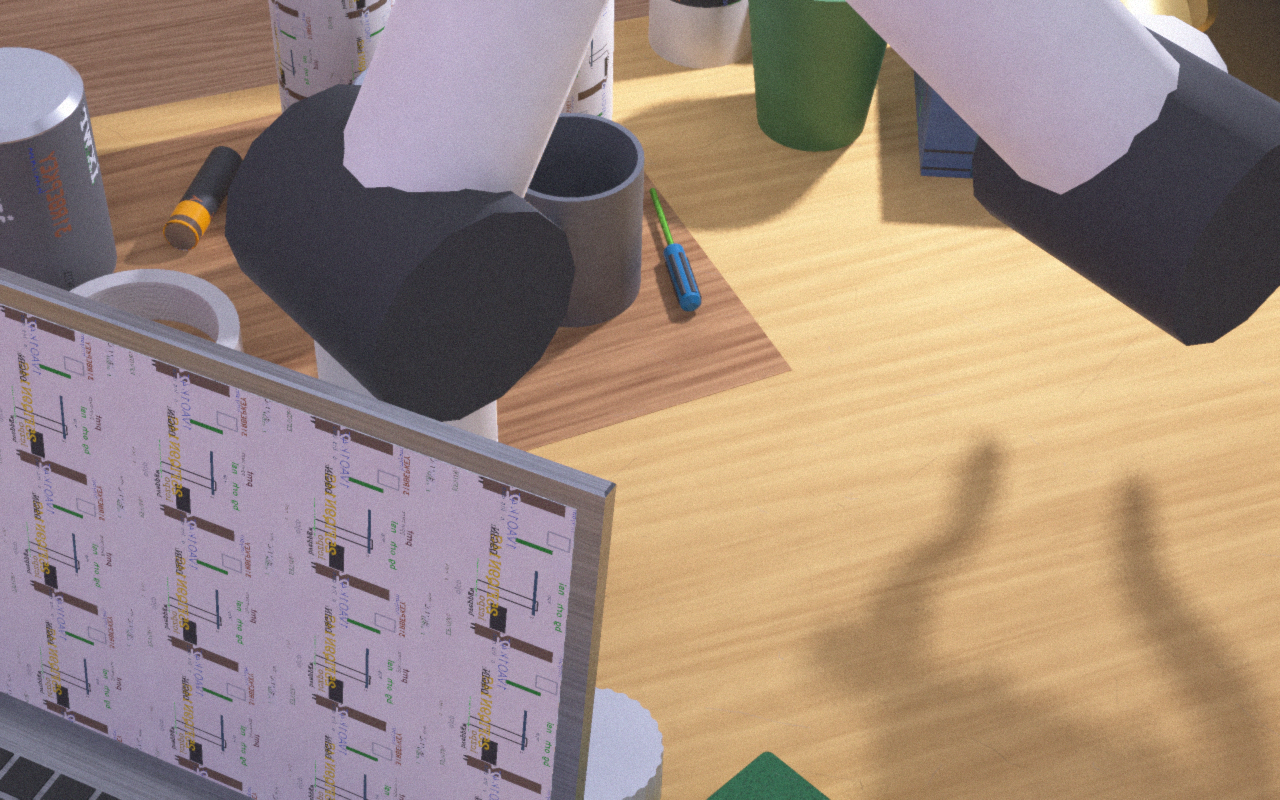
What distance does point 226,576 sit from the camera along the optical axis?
71.1 centimetres

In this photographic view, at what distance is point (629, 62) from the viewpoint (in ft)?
3.806

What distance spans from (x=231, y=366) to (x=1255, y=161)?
1.123 feet

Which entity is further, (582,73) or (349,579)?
(582,73)

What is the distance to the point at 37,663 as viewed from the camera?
783 millimetres

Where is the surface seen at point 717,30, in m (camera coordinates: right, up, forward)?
(0.043, 0.205, 1.141)

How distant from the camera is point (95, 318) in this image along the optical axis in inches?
26.51

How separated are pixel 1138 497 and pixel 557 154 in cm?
32.2

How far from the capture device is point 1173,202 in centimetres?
68.9

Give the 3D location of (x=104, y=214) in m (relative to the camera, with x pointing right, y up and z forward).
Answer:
(-0.258, 0.089, 0.990)

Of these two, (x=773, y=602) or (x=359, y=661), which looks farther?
(x=773, y=602)

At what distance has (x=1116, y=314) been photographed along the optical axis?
39.85 inches

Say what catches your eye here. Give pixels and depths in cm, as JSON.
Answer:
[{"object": "battery", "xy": [202, 199], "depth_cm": 103.4}]

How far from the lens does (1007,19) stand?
68.0 centimetres

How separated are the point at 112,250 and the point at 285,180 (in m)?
0.320

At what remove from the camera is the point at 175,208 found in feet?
3.385

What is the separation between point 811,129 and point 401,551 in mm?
495

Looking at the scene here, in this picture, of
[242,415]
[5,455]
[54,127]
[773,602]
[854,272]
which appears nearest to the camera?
[242,415]
